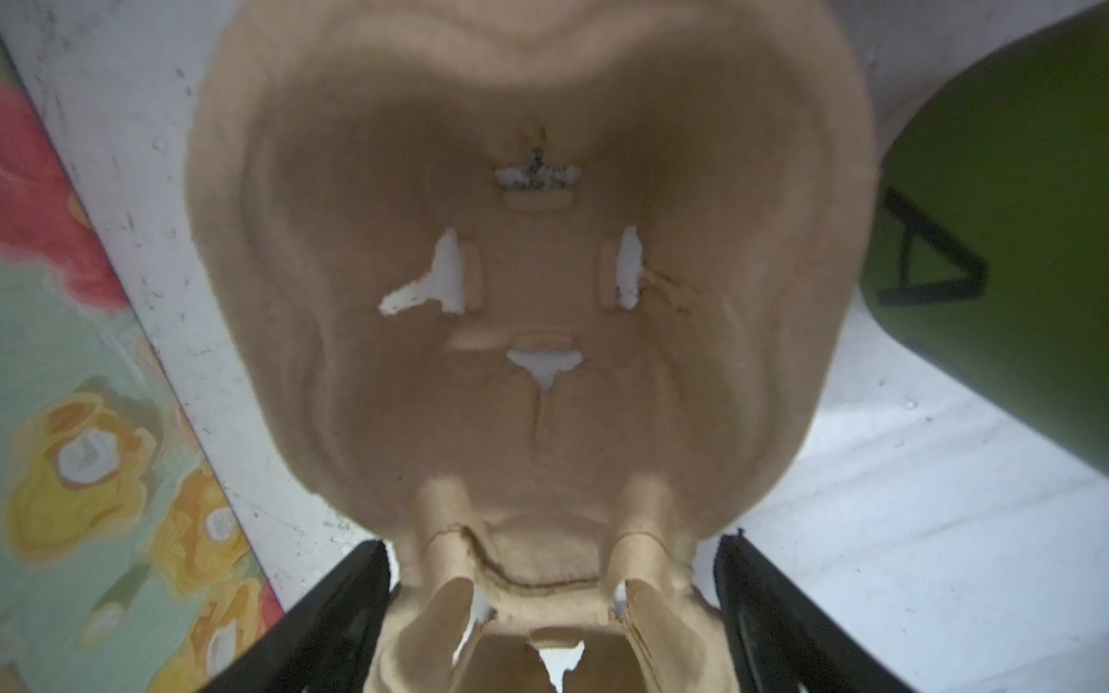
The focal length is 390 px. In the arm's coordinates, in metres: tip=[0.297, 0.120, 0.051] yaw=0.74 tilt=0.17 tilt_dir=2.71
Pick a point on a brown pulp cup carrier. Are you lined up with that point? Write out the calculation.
Brown pulp cup carrier: pixel (341, 82)
Spot straight below the gripper: (551, 460)
Gap right in the picture ≈ -0.029 m
Gap up in the picture ≈ 0.093 m
Picture right, in the arm's axes = (cos(yaw), sin(yaw)) = (cos(0.74), sin(0.74)) = (0.738, 0.674)
Picture up, in the arm's axes = (-sin(yaw), cos(yaw)) = (-0.674, 0.738)
Move = gap right * picture right + gap up * picture up = -0.029 * (0.738, 0.674) + 0.093 * (-0.674, 0.738) = (-0.084, 0.049) m
New position = tip + move = (0.297, 0.120) + (-0.084, 0.049) = (0.213, 0.169) m
Distance to move = sqrt((-0.084)^2 + 0.049^2) = 0.097 m
Lined up (within 0.02 m)? 0.097 >= 0.02, so no
